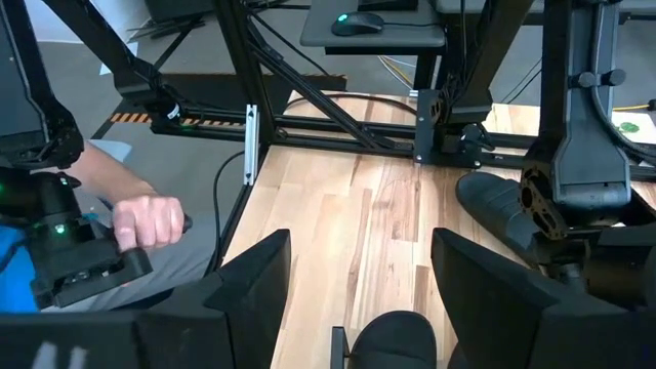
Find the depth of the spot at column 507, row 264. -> About 79 millimeters.
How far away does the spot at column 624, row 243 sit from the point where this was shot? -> Roughly 261 millimeters from the viewpoint.
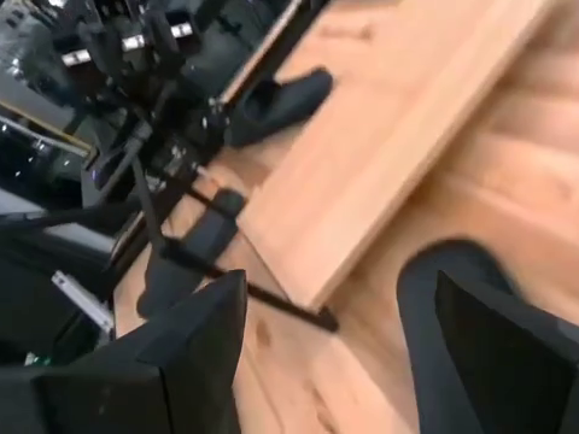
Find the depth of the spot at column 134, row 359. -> About 60 millimeters.
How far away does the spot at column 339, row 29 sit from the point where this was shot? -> Roughly 660 millimeters from the viewpoint.
